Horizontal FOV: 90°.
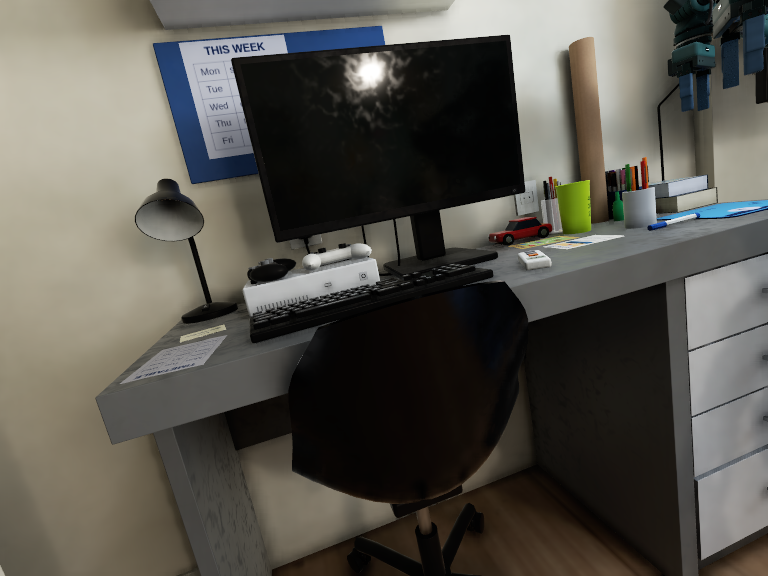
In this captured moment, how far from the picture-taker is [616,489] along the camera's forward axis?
3.232 ft

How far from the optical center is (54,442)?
36.69 inches

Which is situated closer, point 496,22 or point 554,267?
point 554,267

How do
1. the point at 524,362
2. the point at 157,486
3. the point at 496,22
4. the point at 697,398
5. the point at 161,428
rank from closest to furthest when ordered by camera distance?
the point at 161,428 → the point at 697,398 → the point at 157,486 → the point at 496,22 → the point at 524,362

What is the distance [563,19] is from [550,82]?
18.2cm

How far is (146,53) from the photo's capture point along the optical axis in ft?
2.888

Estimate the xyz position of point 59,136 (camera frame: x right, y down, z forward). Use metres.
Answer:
(-0.718, -0.335, 0.857)

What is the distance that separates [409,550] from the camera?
3.601 feet

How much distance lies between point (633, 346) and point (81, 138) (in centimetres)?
129.7

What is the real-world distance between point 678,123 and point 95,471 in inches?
79.51

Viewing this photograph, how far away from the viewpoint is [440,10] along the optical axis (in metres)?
1.043

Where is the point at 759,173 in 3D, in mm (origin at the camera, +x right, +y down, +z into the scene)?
(1316, -401, 1358)

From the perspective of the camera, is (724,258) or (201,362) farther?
(724,258)

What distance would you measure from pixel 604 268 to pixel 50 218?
1.158 metres

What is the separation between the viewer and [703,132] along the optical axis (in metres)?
1.304

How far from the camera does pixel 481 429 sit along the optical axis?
612 millimetres

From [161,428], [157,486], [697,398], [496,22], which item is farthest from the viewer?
[496,22]

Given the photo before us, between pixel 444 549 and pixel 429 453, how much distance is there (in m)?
0.508

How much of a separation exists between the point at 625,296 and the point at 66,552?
146.5 centimetres

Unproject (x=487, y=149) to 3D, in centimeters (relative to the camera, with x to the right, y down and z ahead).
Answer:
(24.3, -32.5, 91.0)

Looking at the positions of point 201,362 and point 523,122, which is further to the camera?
point 523,122

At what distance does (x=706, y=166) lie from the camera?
51.93 inches

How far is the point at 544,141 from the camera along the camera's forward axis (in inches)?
46.52
